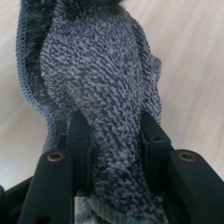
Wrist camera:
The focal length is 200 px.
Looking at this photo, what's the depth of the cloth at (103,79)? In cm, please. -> 8.7
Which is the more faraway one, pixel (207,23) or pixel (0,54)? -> pixel (207,23)
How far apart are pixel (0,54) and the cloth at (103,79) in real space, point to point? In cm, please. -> 11.9
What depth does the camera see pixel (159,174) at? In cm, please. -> 7.7
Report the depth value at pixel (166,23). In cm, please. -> 24.7
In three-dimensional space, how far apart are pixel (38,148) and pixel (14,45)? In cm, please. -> 9.5
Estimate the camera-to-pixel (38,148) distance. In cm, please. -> 14.3
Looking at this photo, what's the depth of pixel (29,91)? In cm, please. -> 10.1
